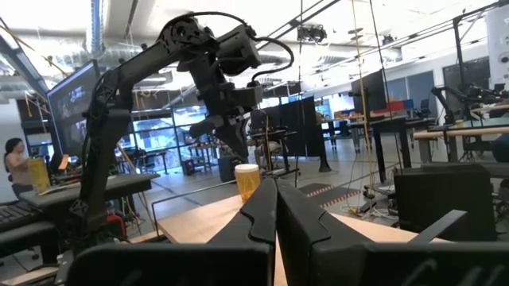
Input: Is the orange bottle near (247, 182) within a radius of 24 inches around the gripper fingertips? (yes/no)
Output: yes
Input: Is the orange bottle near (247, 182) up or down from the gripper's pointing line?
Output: down
